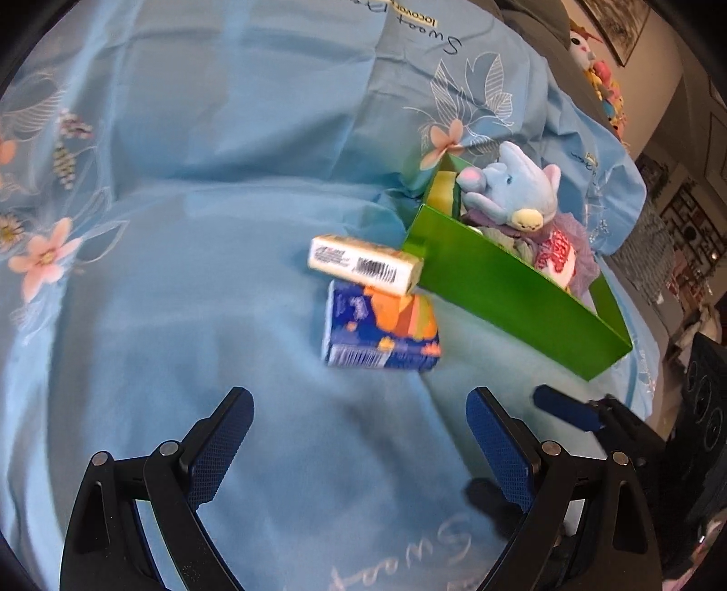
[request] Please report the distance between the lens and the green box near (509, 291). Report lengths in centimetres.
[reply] 20.7 cm
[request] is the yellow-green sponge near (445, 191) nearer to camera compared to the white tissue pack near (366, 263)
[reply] no
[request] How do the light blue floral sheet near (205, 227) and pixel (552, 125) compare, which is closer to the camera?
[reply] the light blue floral sheet near (205, 227)
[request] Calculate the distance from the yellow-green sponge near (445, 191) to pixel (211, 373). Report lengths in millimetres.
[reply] 242 mm
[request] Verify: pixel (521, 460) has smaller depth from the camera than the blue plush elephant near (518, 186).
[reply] yes
